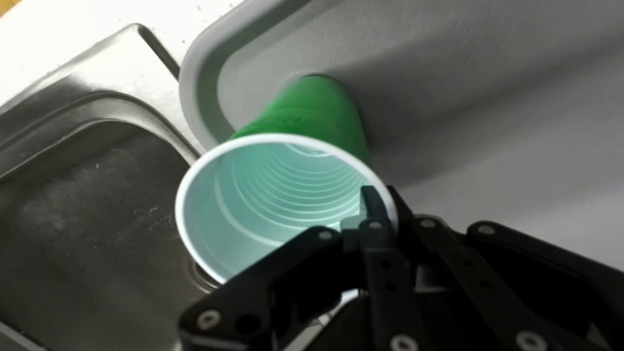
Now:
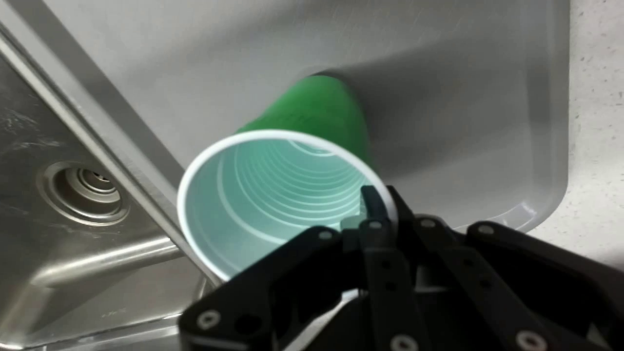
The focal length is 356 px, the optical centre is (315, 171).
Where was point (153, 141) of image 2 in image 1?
hidden
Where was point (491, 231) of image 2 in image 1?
on the gripper
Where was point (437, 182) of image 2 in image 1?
hidden
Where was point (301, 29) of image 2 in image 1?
[470, 158]
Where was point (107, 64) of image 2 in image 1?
hidden
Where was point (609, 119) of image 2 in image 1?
out of view
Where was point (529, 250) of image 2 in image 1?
on the gripper
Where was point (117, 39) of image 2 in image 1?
hidden
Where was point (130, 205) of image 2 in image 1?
hidden
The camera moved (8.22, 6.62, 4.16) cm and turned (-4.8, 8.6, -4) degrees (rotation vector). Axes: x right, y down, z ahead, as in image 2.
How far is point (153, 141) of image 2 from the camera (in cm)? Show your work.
Match in image 1: hidden, so can't triangulate
Depth ≈ 27.3 cm
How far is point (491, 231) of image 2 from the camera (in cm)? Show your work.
Match in image 1: it moves with the camera, so can't triangulate
Depth ≈ 11.8 cm
